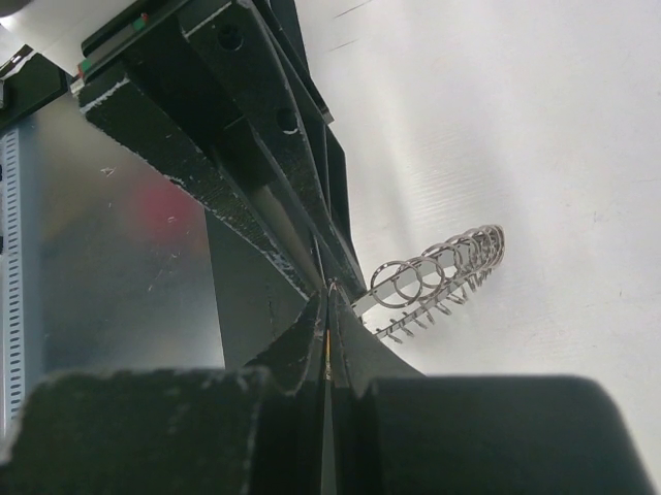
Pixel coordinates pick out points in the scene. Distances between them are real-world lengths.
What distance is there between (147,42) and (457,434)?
138 mm

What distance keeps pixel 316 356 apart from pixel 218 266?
15.96 inches

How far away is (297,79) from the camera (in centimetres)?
16.5

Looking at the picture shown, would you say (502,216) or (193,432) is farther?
(502,216)

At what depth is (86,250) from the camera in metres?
0.55

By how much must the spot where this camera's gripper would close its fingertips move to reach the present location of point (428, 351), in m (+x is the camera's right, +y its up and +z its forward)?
(0.092, -0.075, 0.231)

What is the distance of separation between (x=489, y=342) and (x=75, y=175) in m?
0.59

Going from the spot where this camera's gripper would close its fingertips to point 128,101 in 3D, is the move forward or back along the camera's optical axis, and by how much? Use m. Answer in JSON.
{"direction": "back", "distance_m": 0.025}

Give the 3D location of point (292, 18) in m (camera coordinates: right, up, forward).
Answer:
(-0.048, 0.288, 0.489)

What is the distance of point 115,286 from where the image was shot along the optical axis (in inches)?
20.64

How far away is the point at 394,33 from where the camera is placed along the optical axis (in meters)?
0.44

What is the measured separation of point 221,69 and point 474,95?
1.116 feet

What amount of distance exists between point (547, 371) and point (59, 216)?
64.9cm

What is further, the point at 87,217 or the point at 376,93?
the point at 87,217

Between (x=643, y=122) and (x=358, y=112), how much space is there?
0.26m

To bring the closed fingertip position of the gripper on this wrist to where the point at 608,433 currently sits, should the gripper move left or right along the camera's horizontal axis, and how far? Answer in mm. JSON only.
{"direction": "right", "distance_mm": 23}

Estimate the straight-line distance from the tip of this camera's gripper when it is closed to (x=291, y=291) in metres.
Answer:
0.29

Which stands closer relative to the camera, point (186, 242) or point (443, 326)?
point (443, 326)

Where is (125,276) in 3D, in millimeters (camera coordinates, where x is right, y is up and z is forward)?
(-268, -31, 520)

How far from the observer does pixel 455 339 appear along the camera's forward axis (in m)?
0.37

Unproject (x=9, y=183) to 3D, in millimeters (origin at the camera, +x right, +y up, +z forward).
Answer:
(-511, 111, 634)

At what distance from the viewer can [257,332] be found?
441mm

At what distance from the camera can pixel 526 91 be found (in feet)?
1.26

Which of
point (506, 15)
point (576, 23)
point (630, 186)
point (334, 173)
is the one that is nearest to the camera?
point (334, 173)

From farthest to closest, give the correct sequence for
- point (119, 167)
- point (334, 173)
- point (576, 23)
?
point (119, 167) > point (576, 23) > point (334, 173)

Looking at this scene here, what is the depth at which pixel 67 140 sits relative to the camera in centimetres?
60.0

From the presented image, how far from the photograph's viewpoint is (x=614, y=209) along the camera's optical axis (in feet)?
1.13
